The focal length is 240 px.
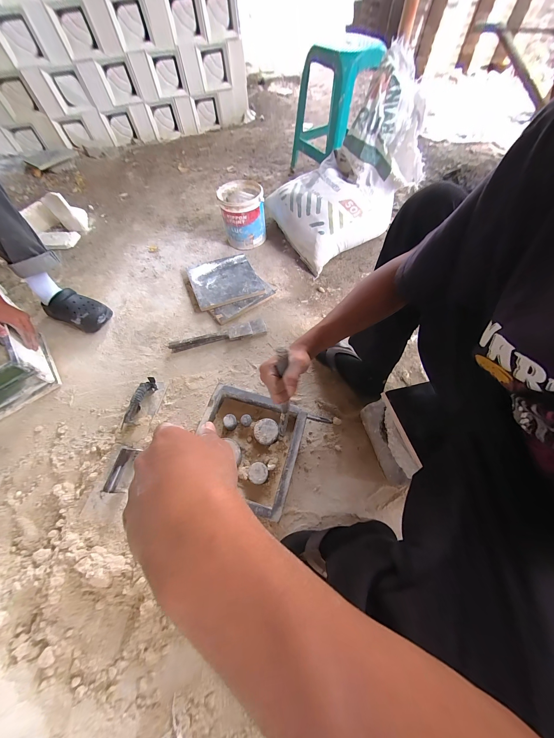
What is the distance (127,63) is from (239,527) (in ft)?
6.535

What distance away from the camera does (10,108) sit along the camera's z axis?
122.5 cm

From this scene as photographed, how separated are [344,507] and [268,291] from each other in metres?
0.739

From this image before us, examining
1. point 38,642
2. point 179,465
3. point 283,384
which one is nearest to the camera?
point 179,465

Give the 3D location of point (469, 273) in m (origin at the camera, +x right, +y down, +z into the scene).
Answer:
(0.213, -0.105, 0.269)

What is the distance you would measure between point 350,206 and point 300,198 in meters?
0.190

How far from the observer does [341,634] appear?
0.108m

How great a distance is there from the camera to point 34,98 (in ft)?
3.986

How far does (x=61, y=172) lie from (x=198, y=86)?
0.902m

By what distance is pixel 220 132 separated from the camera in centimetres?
159.3

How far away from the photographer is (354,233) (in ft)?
3.149

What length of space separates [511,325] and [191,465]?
0.278m

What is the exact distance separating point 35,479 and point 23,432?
144mm

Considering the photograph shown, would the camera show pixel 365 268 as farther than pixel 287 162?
No

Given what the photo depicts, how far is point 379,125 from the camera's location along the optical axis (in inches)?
31.71

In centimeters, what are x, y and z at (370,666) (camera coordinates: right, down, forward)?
(4.0, 12.6, 10.3)

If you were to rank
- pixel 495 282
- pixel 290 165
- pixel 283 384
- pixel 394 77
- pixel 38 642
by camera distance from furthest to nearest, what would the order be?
pixel 290 165, pixel 394 77, pixel 38 642, pixel 283 384, pixel 495 282

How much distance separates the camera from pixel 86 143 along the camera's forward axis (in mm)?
1401

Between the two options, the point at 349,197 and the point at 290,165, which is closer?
the point at 349,197

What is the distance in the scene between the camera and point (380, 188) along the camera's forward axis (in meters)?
0.952

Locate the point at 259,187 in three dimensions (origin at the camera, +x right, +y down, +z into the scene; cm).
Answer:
(-7.2, -73.0, 98.0)

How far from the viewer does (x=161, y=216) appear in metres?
1.143

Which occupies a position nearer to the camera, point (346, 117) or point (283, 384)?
point (283, 384)
